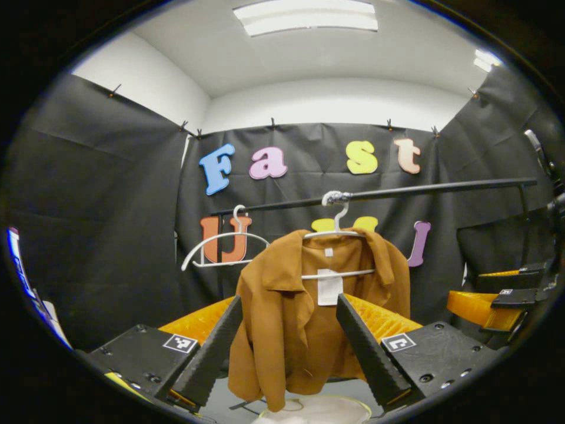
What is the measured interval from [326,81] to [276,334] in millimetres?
2728

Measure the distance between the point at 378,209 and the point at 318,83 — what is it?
2.100 m

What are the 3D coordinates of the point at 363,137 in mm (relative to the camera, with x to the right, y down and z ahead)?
(487, -520, 991)

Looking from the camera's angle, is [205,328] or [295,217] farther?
[295,217]

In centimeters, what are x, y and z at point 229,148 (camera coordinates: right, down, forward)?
(-34.5, -46.4, 111.2)

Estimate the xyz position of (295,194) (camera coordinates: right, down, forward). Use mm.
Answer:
(68, -102, 965)

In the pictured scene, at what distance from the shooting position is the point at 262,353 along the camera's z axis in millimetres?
246

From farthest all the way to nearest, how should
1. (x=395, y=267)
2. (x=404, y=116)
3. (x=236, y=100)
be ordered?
(x=236, y=100) → (x=404, y=116) → (x=395, y=267)

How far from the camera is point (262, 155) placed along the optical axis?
1067 mm

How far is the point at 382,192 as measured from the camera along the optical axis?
0.300 meters

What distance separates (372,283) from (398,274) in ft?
0.209

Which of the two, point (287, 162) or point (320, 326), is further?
point (287, 162)

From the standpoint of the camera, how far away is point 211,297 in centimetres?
90.6

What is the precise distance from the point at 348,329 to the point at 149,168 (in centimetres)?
115.0

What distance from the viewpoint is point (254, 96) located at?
6.388ft

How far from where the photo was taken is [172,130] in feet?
3.283

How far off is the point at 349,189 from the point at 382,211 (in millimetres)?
213

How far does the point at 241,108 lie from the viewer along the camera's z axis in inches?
75.76

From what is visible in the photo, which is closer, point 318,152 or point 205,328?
point 205,328

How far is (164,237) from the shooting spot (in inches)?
34.99

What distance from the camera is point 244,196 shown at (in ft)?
3.315

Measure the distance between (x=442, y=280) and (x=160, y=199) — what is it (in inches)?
63.77

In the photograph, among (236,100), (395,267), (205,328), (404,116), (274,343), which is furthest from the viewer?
(236,100)
